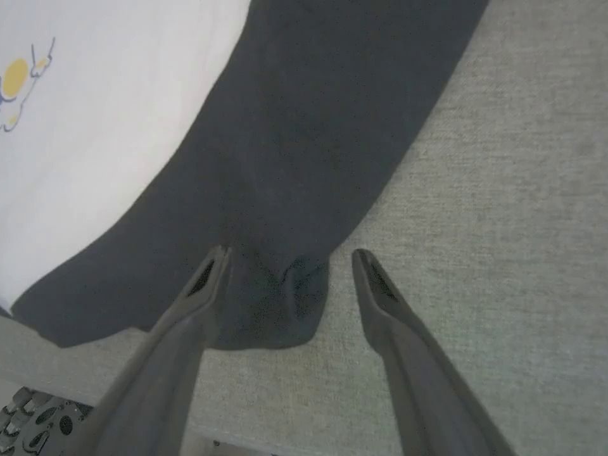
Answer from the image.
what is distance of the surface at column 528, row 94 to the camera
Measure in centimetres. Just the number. 10.7
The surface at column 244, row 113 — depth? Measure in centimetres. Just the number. 12.2
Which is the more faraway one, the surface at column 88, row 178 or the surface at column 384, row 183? surface at column 88, row 178
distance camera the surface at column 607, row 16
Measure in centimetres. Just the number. 10.0
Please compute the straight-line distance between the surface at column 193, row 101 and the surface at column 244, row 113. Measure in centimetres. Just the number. 2.4
